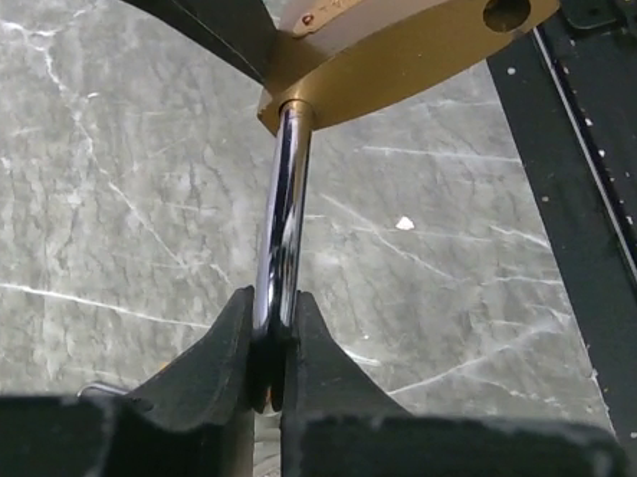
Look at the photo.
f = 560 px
1. What distance separates the point at <433, 71> from the camera?
~11.8 centimetres.
2. how far away is the point at <189, 75> from the point at <51, 318>
~19.5 centimetres.
3. Depth estimate for the point at <256, 39>, please.
~13.6 centimetres.
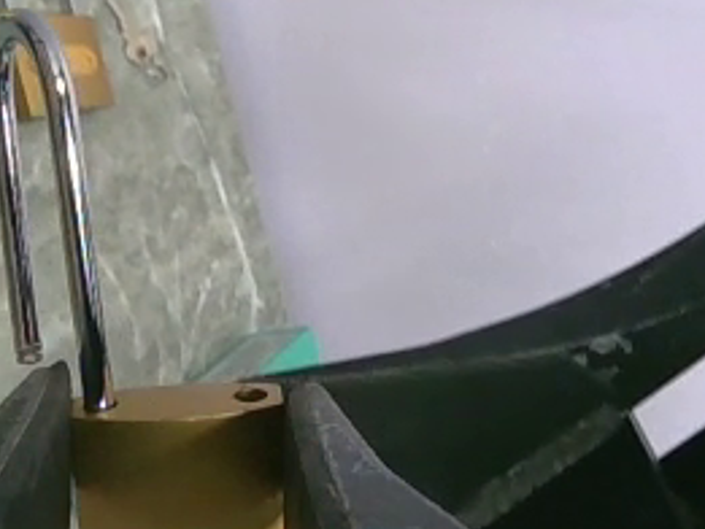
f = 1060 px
4. What distance separates the point at <646, 95> from the camera?
~62.9 centimetres.
5. how far away is the point at <330, 460> from the point at <398, 244>
~61.5 centimetres.
6. Depth estimate for the point at <363, 268>, please.
~73.9 centimetres.
